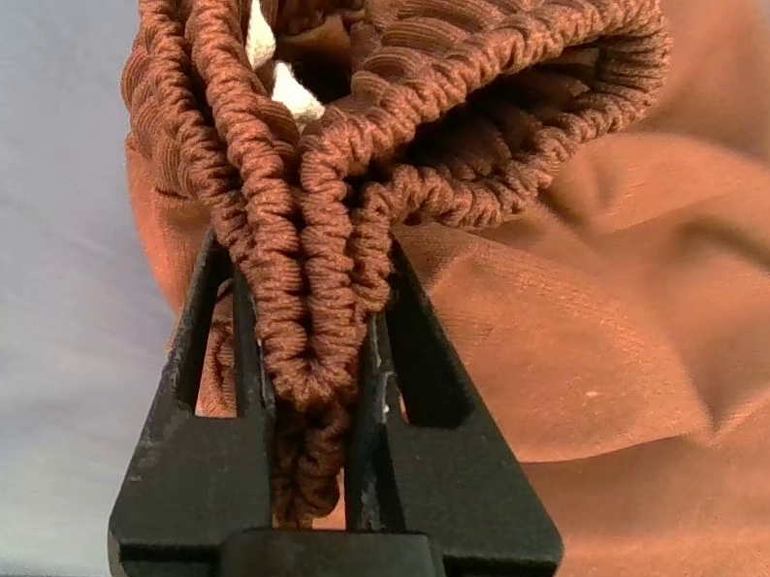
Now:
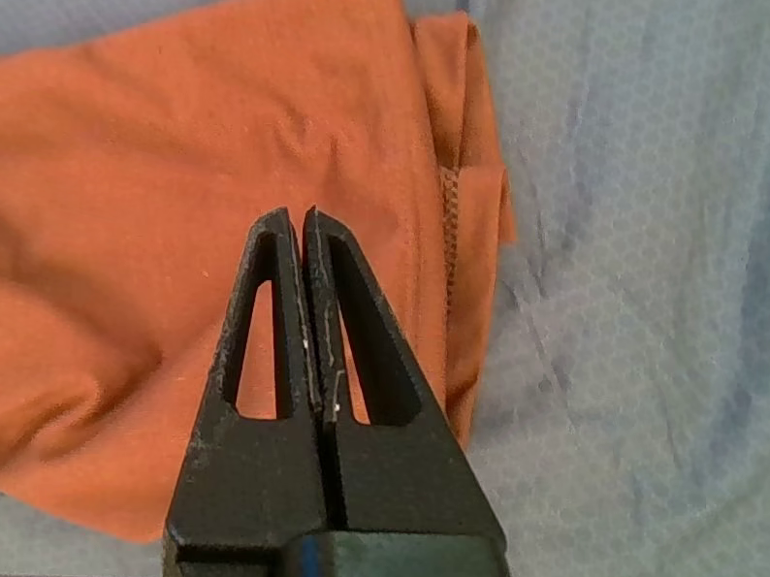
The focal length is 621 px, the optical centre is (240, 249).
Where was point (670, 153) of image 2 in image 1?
out of view
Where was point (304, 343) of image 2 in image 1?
on the gripper
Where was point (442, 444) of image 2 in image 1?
on the gripper
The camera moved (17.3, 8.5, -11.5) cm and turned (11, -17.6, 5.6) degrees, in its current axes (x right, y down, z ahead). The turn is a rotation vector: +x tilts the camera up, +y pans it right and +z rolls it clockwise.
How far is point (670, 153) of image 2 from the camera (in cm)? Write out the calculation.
Match in image 1: out of view, so can't triangulate
Depth by eye ≈ 25.8 cm
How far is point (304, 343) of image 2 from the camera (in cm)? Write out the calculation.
Match in image 1: it moves with the camera, so can't triangulate
Depth by eye ≈ 9.3 cm
